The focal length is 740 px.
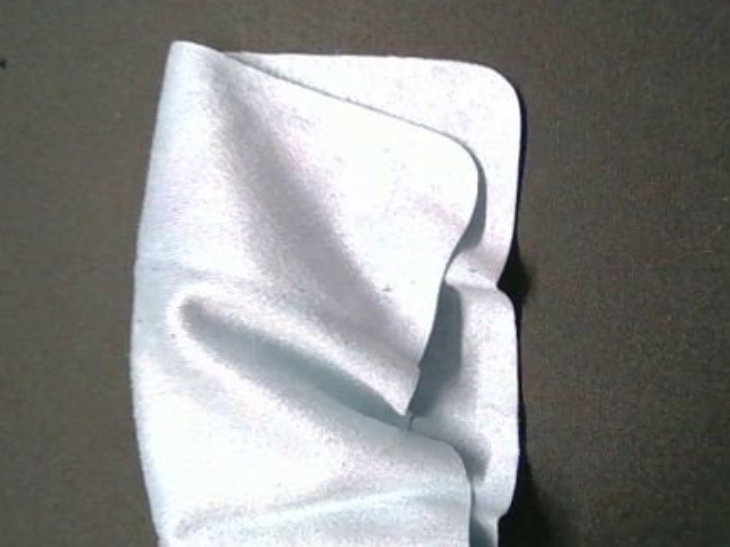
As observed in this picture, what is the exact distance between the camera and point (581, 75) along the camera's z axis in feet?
0.381

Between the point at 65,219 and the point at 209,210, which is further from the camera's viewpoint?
the point at 65,219

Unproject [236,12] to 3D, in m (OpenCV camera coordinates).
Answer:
(-0.024, -0.049, 0.141)

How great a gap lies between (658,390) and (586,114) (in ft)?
0.151

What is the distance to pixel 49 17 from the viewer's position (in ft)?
0.518

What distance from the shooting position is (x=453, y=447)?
11.9 cm

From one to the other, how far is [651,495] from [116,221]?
11.2 centimetres

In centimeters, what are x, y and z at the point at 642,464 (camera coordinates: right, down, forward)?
(4.5, 3.1, 11.4)

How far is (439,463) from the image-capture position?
118 millimetres

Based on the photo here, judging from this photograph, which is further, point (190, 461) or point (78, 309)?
point (78, 309)

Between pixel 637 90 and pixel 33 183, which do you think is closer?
pixel 637 90

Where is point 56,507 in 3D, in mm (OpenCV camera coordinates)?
(-63, 48, 159)

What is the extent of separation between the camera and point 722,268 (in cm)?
10.8

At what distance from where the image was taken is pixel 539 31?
11.9 cm

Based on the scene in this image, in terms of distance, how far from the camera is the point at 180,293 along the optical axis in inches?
5.01

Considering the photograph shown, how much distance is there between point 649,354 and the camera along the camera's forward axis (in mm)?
113

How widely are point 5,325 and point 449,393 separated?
99 mm

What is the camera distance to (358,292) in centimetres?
12.4

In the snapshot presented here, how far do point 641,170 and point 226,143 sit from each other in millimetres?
71
